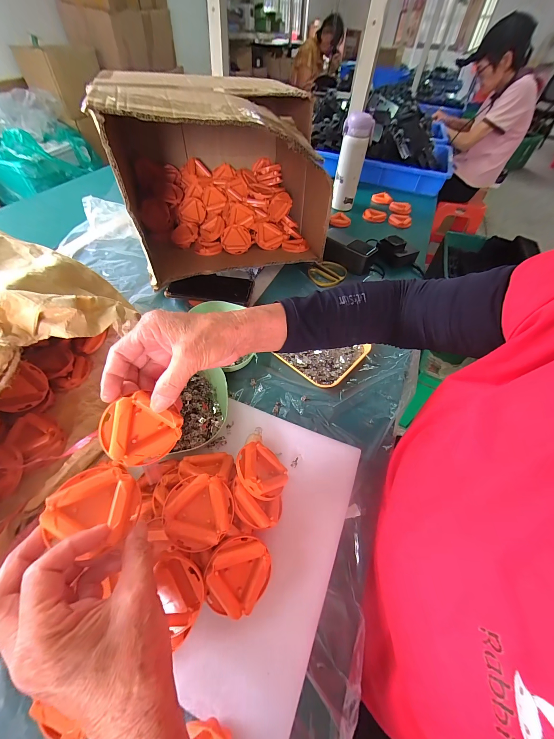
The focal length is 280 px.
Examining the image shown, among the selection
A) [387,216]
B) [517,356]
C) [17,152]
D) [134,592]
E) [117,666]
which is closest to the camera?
[117,666]

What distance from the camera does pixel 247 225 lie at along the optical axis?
63.4 centimetres

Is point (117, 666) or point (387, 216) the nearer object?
point (117, 666)

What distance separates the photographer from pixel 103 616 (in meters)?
0.164

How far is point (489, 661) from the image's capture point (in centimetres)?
16.9

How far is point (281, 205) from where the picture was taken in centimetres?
65.9

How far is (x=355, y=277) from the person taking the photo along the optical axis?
25.19 inches

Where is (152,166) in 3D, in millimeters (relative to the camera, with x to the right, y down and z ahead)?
(-305, -499, 676)

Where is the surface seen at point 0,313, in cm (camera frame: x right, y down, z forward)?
(-23.6, -4.8, 23.5)

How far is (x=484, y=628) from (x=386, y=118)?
156.7 centimetres

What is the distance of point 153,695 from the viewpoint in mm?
151

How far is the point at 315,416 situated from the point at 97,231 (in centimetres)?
71.5

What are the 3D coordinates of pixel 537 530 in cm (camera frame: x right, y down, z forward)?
(15.7, 9.7, 16.6)

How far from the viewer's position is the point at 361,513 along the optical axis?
12.54 inches

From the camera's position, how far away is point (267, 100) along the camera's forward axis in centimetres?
50.9

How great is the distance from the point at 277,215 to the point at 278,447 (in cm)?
56.2

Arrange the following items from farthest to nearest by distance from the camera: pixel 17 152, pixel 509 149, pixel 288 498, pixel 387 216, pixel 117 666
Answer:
pixel 509 149
pixel 17 152
pixel 387 216
pixel 288 498
pixel 117 666

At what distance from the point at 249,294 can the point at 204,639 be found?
0.500m

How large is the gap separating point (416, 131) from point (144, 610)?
5.031 feet

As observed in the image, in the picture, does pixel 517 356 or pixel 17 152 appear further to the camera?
pixel 17 152

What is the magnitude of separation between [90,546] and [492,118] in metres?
2.551

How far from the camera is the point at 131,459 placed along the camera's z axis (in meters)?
0.225

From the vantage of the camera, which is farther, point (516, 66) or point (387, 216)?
point (516, 66)
